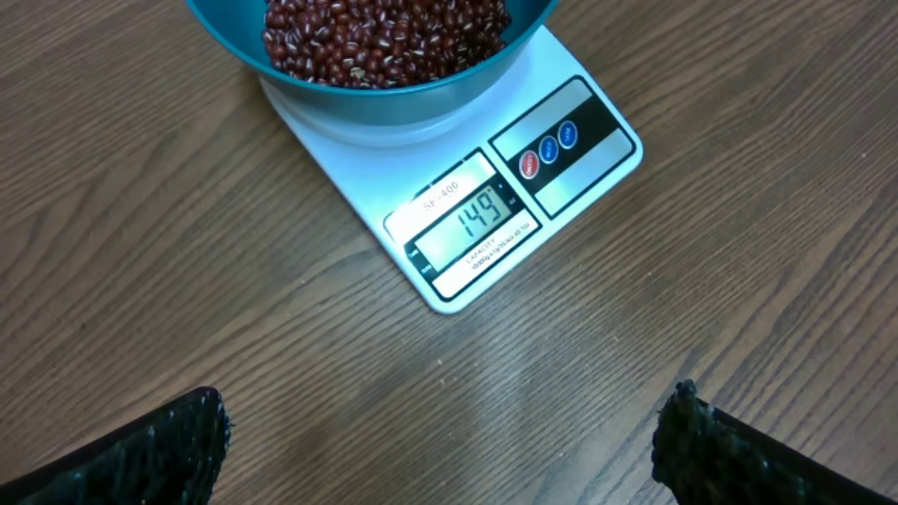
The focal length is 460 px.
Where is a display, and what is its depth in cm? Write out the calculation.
Pixel: (466, 225)
Opposite edges: (425, 256), (500, 199)
Span in pixels = √((500 − 425)² + (256 − 199)²) = 94 px
Actual span ≈ 5.1 cm
Distance from the camera = focal length × actual span / span in pixels = 460 × 5.1 / 94 = 25.0 cm
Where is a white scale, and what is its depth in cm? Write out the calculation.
Pixel: (466, 184)
Opposite edges: (351, 204), (557, 42)
Span in pixels = √((557 − 351)² + (204 − 42)²) = 262 px
Actual span ≈ 15.0 cm
Distance from the camera = focal length × actual span / span in pixels = 460 × 15.0 / 262 = 26.3 cm
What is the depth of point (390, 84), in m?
0.214
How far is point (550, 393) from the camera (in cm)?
24.5
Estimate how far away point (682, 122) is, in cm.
27.8
